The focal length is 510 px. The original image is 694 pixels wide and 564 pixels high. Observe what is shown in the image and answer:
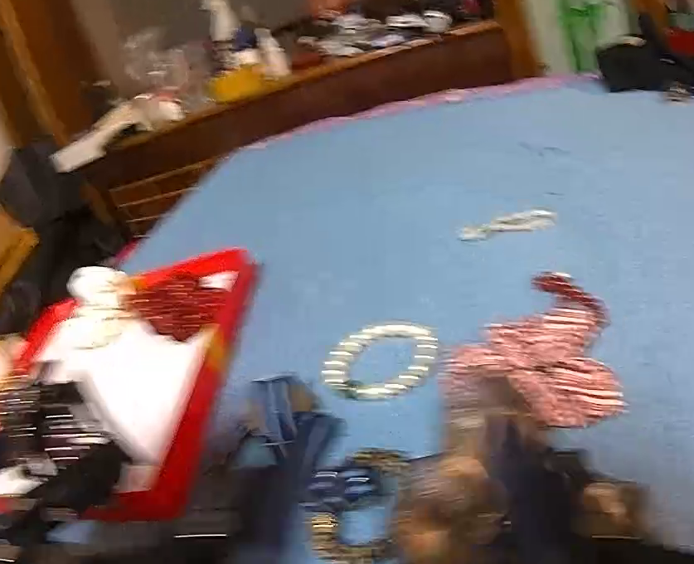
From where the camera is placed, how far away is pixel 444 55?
854mm

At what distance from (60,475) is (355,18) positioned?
99.8cm

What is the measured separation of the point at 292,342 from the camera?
37.4 centimetres

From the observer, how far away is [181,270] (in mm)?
485

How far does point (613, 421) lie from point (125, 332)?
427 millimetres

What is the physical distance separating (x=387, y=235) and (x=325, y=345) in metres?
0.139

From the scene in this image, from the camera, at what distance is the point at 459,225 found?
0.430 meters

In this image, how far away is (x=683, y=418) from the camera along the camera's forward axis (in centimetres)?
20.2

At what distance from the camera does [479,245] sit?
392 millimetres

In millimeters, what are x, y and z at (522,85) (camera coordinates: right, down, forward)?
(267, -310, 718)

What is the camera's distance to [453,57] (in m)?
0.853

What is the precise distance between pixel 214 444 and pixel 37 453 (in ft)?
0.471

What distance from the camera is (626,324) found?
267 millimetres

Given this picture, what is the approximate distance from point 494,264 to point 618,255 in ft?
0.301

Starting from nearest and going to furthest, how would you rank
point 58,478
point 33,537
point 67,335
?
point 33,537, point 58,478, point 67,335

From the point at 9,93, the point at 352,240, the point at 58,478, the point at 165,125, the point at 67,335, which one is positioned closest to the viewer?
the point at 58,478

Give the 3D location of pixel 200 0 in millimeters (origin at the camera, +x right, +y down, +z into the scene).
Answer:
(-380, -695, 1091)

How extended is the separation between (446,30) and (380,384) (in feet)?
2.465

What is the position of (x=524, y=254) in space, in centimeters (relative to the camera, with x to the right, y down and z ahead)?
(13.1, -2.1, 36.2)

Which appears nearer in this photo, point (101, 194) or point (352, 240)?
point (352, 240)

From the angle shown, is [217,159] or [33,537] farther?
[217,159]

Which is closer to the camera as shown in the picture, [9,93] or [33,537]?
[33,537]

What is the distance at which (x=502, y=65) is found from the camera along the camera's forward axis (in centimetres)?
84.5
